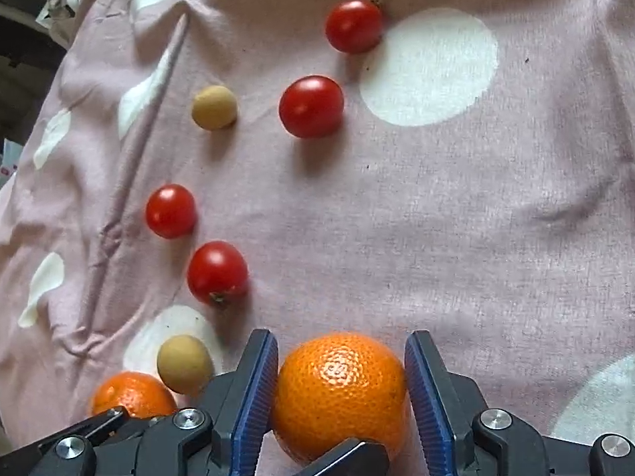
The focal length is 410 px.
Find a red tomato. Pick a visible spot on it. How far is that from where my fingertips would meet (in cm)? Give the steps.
Where the fingertips would meet: pixel (346, 350), depth ≈ 12.9 cm
Red tomato: pixel (312, 104), depth ≈ 17.5 cm
Forward = object depth - fingertip depth = 17.5 - 12.9 = 4.6 cm
Right of the fingertips ≈ -1.5 cm
Down from the fingertips ≈ -9.4 cm
Distance = sqrt(forward^2 + right^2 + down^2) = sqrt(4.6^2 + (-1.5)^2 + (-9.4)^2) = 10.6 cm
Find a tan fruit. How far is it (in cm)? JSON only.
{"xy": [185, 367], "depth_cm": 16.0}
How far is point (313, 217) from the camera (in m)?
0.178
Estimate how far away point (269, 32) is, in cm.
22.1
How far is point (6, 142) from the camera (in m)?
0.741
